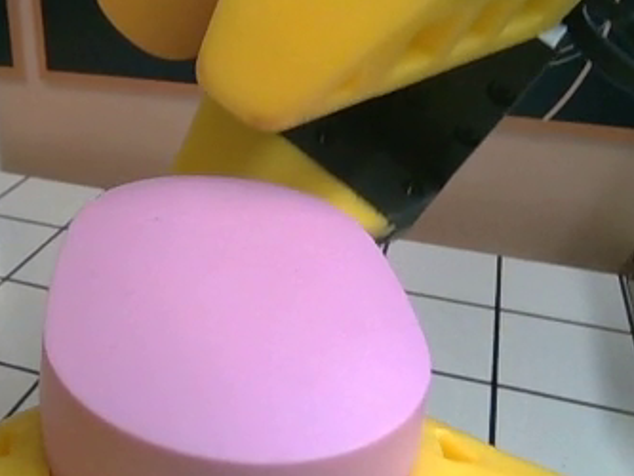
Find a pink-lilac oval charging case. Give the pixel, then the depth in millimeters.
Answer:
(237, 383), 66 millimeters

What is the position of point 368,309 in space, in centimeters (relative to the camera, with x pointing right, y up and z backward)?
(0.5, -0.7, -7.8)

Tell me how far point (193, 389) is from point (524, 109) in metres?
0.701

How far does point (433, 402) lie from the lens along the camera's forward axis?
0.533m

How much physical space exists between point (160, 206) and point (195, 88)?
2.353ft

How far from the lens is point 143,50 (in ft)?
2.548

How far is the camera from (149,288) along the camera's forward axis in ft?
0.246

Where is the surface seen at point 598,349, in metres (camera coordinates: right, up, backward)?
(0.207, -0.082, -0.604)

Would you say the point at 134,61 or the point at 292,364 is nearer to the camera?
the point at 292,364

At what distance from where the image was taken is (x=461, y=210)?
0.780 meters

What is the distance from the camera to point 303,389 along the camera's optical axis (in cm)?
6.7

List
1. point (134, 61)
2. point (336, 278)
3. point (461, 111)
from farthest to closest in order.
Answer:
1. point (134, 61)
2. point (461, 111)
3. point (336, 278)

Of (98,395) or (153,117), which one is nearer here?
(98,395)

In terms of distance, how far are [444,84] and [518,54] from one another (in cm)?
1.9

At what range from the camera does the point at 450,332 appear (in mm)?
608

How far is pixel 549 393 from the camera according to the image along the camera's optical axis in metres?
0.553

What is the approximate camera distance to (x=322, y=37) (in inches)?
3.99

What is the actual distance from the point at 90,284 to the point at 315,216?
0.030m
